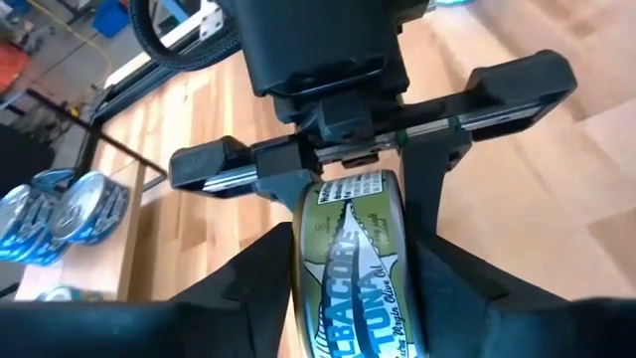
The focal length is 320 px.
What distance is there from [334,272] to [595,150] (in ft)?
0.763

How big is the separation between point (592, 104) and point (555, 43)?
0.071 m

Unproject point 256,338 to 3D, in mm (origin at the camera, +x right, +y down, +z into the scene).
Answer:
(-12, 31, 63)

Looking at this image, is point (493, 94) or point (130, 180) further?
point (130, 180)

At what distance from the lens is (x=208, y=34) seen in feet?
1.825

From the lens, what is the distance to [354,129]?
0.136 meters

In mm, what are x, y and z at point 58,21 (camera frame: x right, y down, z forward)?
(-3688, -2264, 4492)

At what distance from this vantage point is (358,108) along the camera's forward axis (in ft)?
0.438

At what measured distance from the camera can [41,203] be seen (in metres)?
0.386

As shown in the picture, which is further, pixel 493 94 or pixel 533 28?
pixel 533 28

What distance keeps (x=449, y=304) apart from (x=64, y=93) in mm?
4672

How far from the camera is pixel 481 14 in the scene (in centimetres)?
32.2

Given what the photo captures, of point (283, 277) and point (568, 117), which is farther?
point (568, 117)

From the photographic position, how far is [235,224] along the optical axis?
0.347 metres

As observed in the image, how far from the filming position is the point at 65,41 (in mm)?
4372

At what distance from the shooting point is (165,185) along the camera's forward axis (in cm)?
44.5

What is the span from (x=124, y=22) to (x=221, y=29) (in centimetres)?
425.3
